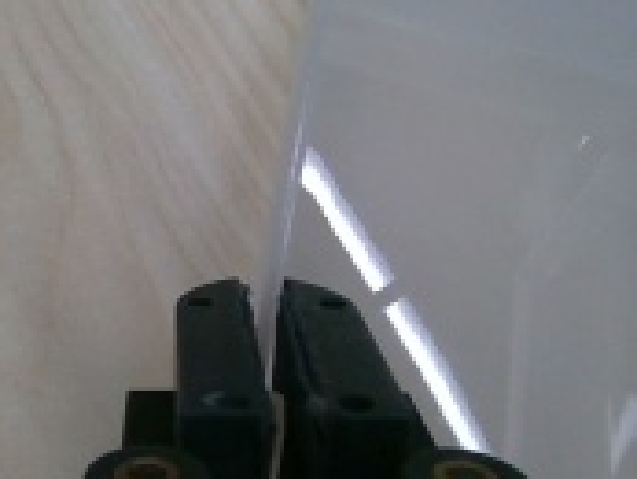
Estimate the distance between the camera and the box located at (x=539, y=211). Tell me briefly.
About 5.0 inches.

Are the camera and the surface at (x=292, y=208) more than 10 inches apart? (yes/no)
No

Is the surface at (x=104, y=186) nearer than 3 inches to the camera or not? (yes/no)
No

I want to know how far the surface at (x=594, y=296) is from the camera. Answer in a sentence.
That's 4.8 inches.

